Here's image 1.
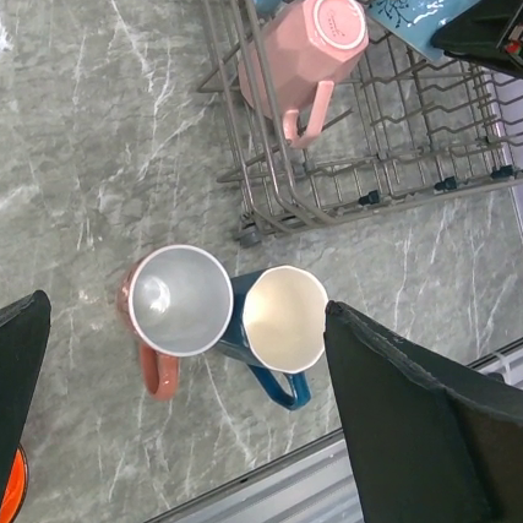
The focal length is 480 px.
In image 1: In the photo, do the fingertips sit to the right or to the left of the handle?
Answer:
Right.
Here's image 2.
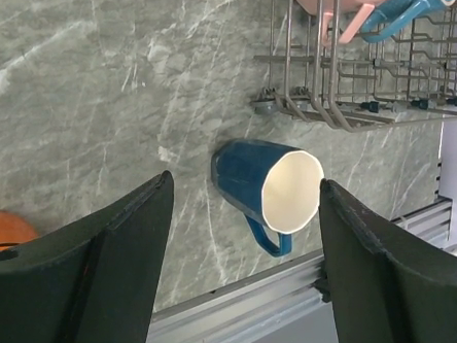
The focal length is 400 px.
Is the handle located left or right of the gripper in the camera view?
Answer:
Right.
